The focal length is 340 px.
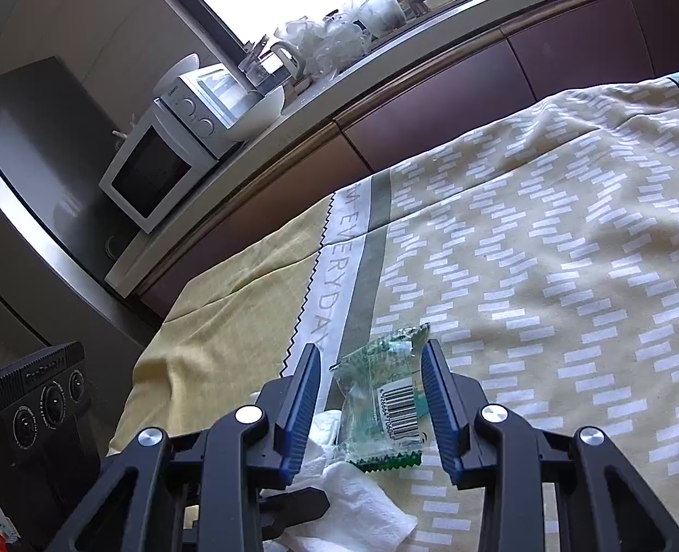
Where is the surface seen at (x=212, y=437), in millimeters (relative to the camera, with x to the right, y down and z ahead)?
(-32, 39, 71)

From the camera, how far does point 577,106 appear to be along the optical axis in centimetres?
17.9

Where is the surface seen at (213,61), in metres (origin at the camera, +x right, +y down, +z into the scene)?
(-0.451, -0.726, 0.922)

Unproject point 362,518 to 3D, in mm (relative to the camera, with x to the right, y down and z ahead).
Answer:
(7, 99, 110)

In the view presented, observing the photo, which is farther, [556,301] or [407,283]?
[407,283]

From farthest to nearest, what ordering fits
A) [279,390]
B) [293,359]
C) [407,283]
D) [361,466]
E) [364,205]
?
1. [364,205]
2. [293,359]
3. [407,283]
4. [361,466]
5. [279,390]

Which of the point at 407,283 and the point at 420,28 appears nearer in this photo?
the point at 407,283

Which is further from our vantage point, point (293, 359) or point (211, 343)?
point (211, 343)

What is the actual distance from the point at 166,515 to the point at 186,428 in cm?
24.9

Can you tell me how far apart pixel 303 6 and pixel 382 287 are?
115.9 cm

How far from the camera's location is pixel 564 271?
134mm

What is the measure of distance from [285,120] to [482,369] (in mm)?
526

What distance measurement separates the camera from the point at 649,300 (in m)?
0.095

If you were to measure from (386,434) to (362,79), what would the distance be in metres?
0.520

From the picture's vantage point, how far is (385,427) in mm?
130

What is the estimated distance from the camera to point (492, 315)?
5.87 inches

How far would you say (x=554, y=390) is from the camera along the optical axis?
107 millimetres

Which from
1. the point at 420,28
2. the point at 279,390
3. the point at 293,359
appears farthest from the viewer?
the point at 420,28

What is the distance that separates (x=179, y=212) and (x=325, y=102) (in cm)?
42.5

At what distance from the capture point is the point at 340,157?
572mm

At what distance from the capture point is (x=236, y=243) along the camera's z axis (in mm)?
698

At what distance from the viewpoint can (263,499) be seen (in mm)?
118

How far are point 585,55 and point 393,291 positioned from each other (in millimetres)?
607
